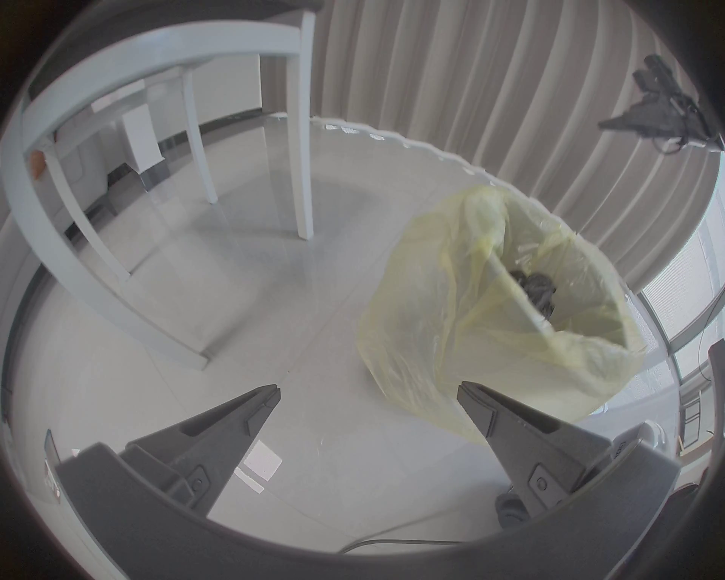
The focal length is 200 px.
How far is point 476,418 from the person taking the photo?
7.2 cm

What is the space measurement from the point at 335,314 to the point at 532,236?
322 millimetres

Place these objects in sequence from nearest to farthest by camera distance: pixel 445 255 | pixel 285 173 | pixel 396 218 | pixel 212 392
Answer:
pixel 445 255 < pixel 212 392 < pixel 396 218 < pixel 285 173

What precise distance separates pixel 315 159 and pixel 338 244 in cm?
53.6

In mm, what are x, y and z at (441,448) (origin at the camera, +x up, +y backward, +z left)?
(-235, -233, -116)

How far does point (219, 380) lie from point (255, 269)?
0.221 m

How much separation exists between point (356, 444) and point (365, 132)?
1.538 metres

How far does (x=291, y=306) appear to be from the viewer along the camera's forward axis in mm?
336

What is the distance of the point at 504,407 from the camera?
2.22 inches

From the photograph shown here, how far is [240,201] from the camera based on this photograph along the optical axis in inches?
19.49

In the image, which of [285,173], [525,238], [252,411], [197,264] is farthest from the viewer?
[285,173]

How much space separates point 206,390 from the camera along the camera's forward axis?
232mm

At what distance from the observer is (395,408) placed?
0.880 ft

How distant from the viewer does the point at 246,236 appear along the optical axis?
16.43 inches

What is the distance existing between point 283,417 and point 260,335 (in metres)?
0.135

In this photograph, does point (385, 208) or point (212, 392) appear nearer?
point (212, 392)

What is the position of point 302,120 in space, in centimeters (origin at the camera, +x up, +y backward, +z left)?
(26.3, -23.2, 9.4)

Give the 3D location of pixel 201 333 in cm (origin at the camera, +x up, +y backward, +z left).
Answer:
(-7.5, -27.9, 28.5)

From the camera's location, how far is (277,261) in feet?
1.269

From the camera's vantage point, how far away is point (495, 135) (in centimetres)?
77.9

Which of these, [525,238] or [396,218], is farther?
[396,218]

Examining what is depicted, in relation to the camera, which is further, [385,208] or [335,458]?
[385,208]

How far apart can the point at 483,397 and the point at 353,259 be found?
0.369m
